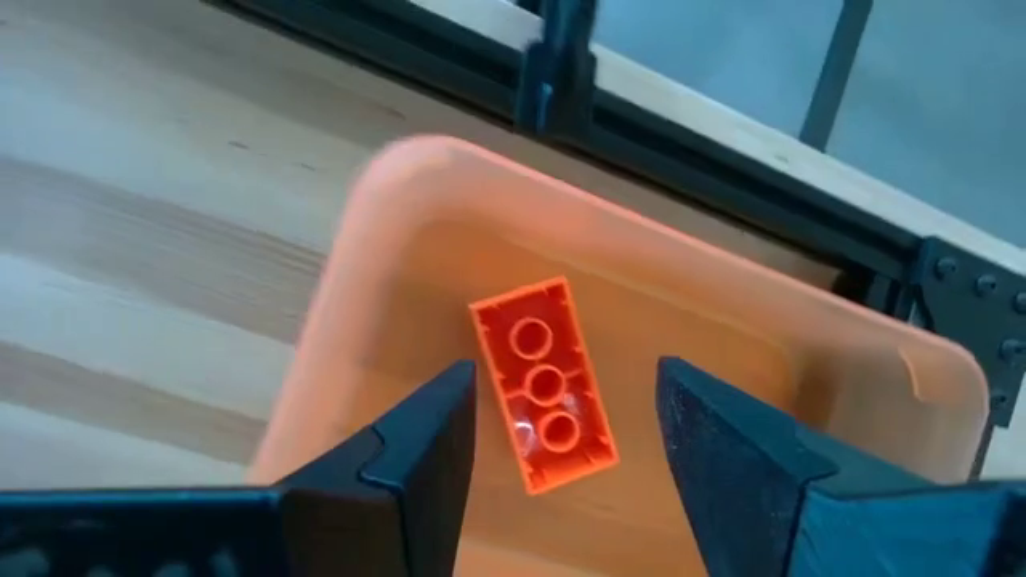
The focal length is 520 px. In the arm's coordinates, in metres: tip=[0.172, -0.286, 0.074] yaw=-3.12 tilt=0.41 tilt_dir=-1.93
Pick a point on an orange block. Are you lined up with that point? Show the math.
Orange block: pixel (542, 385)
Going straight down, the gripper lands at: (526, 348)
Error right in the picture ≈ 0.007 m
Error up in the picture ≈ -0.012 m
Picture right, in the arm's axes = (cos(yaw), sin(yaw)) = (cos(-3.12), sin(-3.12)) = (-1.000, -0.022)
Picture up, in the arm's axes = (-sin(yaw), cos(yaw)) = (0.022, -1.000)
Move = error right * picture right + error up * picture up = 0.007 * (-1.000, -0.022) + (-0.012) * (0.022, -1.000) = (-0.007, 0.012) m
Goal = tip + move = (0.172, -0.286) + (-0.007, 0.012) = (0.165, -0.274) m
Distance to move = sqrt((-0.007)^2 + 0.012^2) = 0.014 m
Lined up (within 0.02 m)? 0.014 < 0.02, so yes
